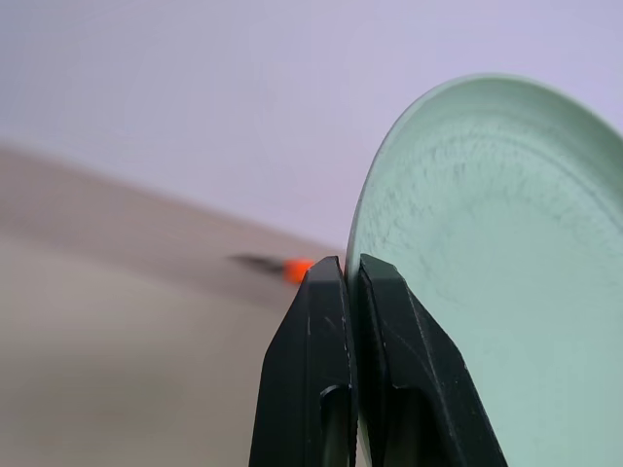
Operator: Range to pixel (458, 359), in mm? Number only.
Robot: 65
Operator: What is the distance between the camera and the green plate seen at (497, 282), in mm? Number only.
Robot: 140
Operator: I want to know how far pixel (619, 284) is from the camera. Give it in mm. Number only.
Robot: 176
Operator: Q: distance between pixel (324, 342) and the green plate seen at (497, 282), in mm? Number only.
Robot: 99
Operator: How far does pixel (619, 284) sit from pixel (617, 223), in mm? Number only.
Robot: 30
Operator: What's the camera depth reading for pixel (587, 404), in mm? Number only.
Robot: 142
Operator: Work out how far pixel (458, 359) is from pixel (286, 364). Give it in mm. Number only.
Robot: 29
